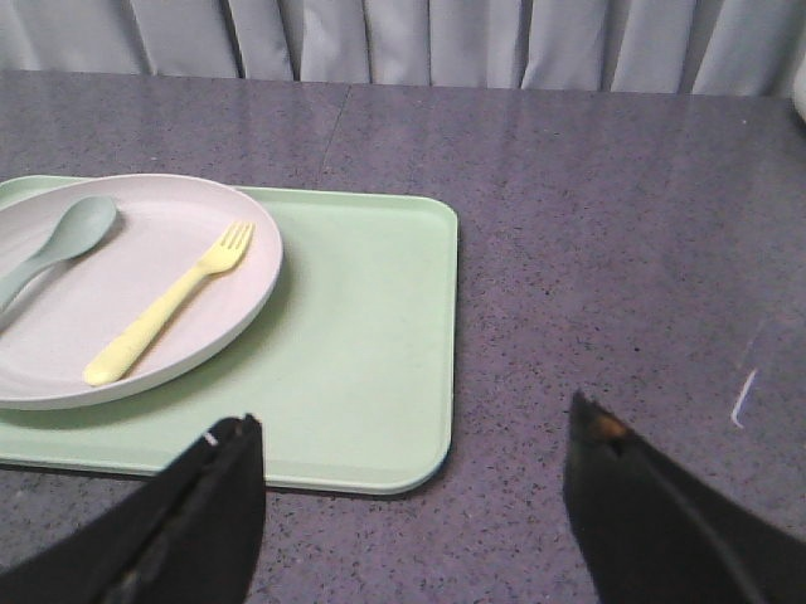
(1) Which way must the camera pan, left or right, for the large round off-white plate at (68, 313) to leave the frame without ever passing the middle?
Solution: Right
(2) Judging by the camera image, is 'the gripper is not to the right of the fork at (121, 352)' true or false?
Solution: False
(3) Relative to the spoon at (88, 219), does the gripper go toward or away from it when sliding slightly left in the camera's view?
Solution: Toward
(4) If this photo were rotated a quarter turn anticlockwise, which part would the fork at (121, 352) end up in, top or bottom?
Solution: Bottom
